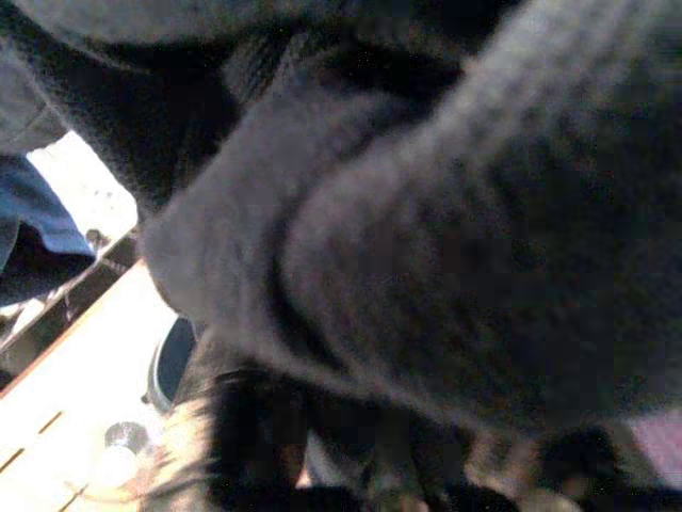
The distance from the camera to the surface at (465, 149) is 5.7 cm.
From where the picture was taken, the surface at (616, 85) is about 5.4 cm away.
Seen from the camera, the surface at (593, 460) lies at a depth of 5.9 cm.
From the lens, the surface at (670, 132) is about 5.3 cm away.
